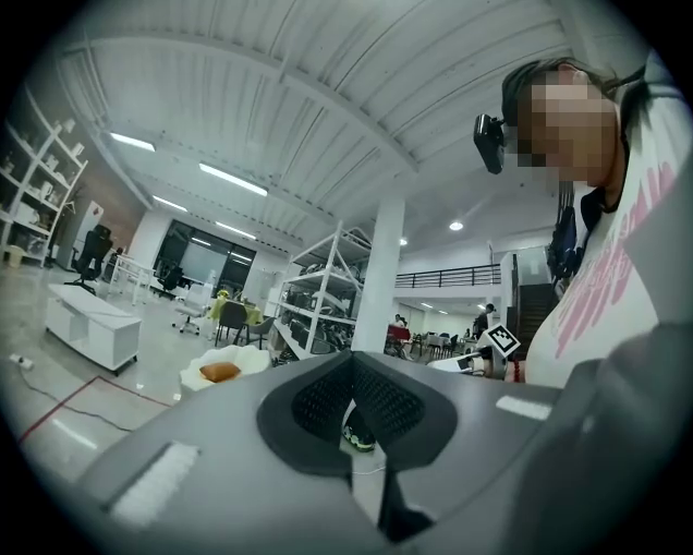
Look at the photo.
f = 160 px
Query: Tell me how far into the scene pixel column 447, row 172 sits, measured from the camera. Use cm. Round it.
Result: 149 cm
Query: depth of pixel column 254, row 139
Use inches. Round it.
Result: 63 in
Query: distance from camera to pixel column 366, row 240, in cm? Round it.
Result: 193 cm
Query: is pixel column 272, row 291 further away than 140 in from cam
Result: Yes
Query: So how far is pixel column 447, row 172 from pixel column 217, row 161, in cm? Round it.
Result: 350 cm
